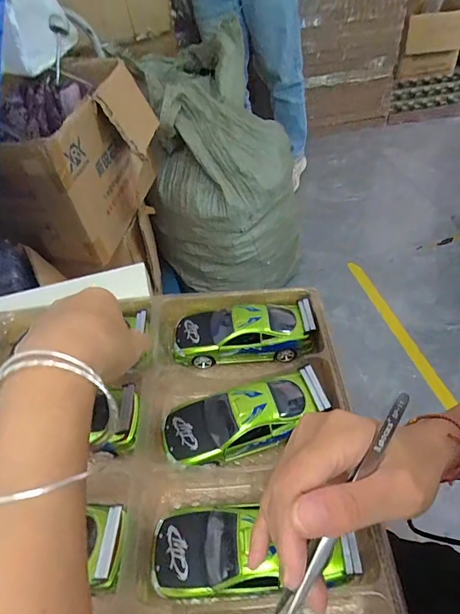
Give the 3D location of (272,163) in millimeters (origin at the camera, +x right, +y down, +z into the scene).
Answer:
(113, -370, 1021)

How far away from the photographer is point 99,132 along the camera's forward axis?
2.426 ft

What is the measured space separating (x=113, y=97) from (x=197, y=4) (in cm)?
95.8

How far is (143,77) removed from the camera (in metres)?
0.992

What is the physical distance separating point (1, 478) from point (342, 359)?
3.713 feet

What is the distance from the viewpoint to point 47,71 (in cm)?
85.9

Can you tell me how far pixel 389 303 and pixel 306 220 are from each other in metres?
0.465

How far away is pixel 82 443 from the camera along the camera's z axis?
0.558 ft

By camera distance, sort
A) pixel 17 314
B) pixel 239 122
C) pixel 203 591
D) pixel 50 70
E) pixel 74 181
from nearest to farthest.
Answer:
1. pixel 203 591
2. pixel 17 314
3. pixel 74 181
4. pixel 50 70
5. pixel 239 122

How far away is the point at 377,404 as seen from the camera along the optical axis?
1095mm

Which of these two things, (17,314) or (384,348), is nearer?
(17,314)

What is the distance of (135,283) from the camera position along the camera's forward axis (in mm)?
480

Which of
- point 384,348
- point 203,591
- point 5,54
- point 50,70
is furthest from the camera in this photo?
point 384,348

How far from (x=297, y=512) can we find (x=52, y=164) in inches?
25.89

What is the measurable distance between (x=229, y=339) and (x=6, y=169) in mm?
535

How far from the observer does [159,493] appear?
0.933 ft

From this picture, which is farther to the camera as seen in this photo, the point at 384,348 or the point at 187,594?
the point at 384,348

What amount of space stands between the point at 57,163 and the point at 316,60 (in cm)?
169.8

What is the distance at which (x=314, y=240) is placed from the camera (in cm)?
153.2

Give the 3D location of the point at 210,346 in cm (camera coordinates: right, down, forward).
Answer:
(-1.7, 3.6, 34.3)

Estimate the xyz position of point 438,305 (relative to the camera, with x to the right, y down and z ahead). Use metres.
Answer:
(0.724, -0.005, 1.301)

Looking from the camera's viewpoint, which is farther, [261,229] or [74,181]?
[261,229]

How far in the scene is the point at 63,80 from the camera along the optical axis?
83.9 centimetres
